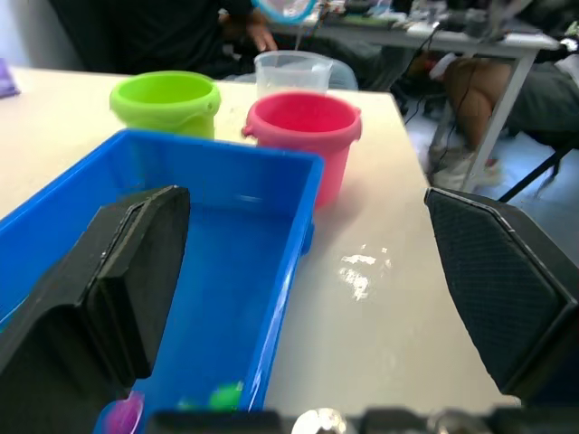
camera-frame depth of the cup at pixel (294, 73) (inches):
19.0
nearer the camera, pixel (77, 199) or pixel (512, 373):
pixel (512, 373)
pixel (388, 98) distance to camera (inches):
24.3
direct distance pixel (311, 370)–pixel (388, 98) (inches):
20.4
